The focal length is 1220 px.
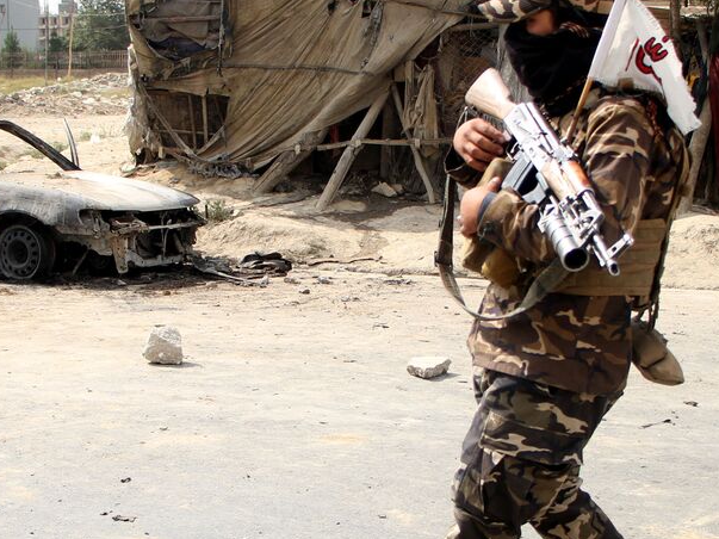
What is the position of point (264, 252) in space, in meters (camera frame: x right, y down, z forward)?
(-0.92, -0.16, 11.88)

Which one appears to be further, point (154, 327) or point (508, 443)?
point (154, 327)

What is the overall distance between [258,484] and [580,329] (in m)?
2.14

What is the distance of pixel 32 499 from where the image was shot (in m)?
4.25

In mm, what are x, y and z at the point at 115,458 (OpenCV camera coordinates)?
(-957, 741, 4763)

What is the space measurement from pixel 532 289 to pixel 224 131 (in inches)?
520

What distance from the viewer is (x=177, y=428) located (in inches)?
206

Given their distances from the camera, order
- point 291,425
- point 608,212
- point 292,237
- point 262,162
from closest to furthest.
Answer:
point 608,212
point 291,425
point 292,237
point 262,162

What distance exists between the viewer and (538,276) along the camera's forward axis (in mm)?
2565

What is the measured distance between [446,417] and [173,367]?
1736 mm

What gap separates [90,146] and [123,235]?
11.1 metres

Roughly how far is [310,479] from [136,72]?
12112 millimetres

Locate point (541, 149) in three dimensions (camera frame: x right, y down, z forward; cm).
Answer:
(38, -25, 256)

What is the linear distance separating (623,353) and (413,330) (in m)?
5.39

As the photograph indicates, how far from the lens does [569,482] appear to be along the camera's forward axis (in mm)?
2652

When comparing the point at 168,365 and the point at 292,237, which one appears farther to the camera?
the point at 292,237

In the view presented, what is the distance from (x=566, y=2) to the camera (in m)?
2.71

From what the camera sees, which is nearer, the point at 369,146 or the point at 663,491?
the point at 663,491

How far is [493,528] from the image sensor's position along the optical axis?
266cm

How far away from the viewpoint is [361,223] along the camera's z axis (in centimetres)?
1370

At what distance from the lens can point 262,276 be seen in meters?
10.7

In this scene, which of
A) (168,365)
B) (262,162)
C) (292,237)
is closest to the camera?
(168,365)

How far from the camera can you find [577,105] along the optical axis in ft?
8.77
